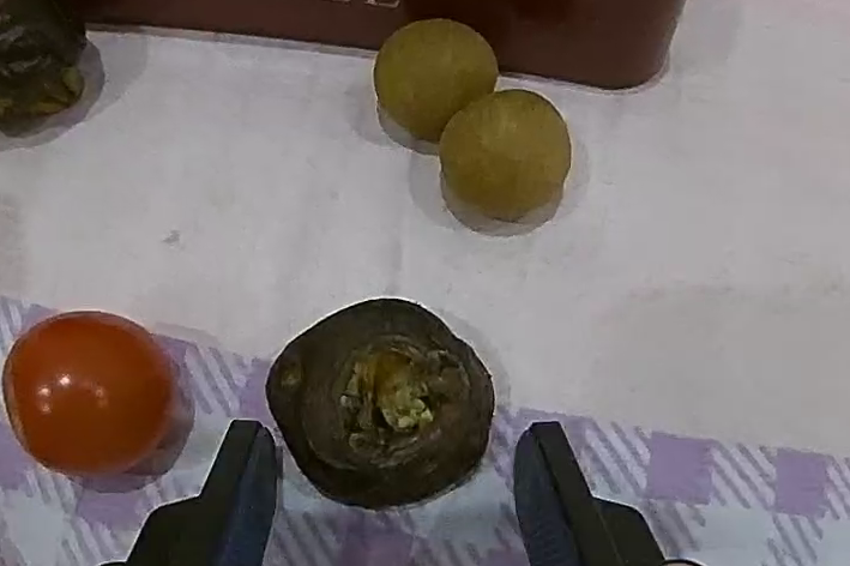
Q1. If a crop box centered on the tomato @ x=88, y=383 were slid until it was centered on the dark wrinkled fruit @ x=381, y=399, would it slide left or right?
A1. right

Q2. Which vertical rule-of-thirds line is the tomato @ x=88, y=383 nearer to: right or left?
A2. left

